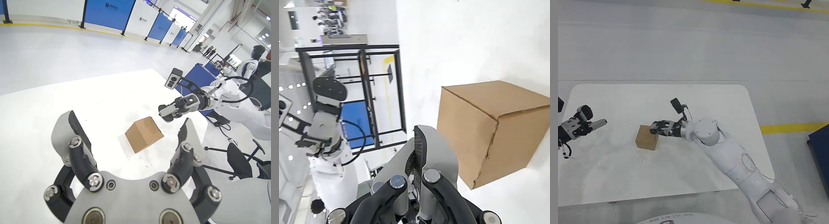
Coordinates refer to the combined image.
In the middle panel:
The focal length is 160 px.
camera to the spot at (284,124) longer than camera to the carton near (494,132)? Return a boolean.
True
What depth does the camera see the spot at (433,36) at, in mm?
347 mm, roughly.
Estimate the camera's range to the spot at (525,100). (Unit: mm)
Roughly 146 mm.
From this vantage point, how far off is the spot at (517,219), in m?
Its depth is about 0.197 m.
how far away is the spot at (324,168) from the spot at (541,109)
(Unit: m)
I get 0.461 m.
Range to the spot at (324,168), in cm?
Approximately 40.3 cm.
